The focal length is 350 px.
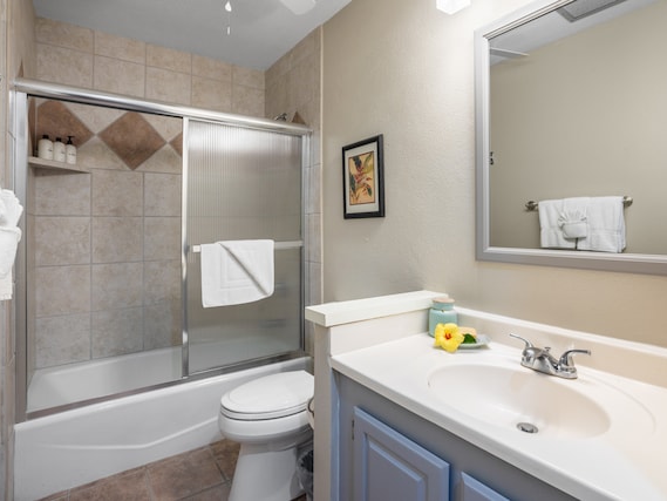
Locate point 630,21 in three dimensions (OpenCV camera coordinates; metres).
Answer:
(0.80, -0.62, 0.94)

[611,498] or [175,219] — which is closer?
[611,498]

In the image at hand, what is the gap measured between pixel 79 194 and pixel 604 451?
278cm

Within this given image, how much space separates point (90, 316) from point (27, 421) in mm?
880

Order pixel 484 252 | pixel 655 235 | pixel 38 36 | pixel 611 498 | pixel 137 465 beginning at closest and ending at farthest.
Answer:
pixel 611 498 < pixel 655 235 < pixel 484 252 < pixel 137 465 < pixel 38 36

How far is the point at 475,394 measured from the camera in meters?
1.04

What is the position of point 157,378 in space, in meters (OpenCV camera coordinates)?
(-1.19, 0.86, 2.36)

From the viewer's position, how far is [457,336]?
45.0 inches

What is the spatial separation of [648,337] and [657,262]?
0.20 m

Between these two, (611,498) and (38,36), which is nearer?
(611,498)

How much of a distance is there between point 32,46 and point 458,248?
2.49 m

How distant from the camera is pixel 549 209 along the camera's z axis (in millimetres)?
1109

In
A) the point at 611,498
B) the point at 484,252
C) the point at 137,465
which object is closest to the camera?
the point at 611,498

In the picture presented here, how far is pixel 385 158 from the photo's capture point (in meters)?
1.72

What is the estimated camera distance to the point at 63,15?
2.08 meters

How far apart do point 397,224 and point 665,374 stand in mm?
1040

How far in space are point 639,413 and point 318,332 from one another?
32.1 inches

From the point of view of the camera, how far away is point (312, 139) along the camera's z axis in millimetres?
2269

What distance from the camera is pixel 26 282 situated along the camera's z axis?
155 centimetres

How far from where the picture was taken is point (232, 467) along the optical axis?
1.77 m

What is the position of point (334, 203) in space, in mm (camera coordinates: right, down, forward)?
(7, -283, 2105)

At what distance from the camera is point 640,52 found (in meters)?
0.93

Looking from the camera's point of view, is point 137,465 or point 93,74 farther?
point 93,74
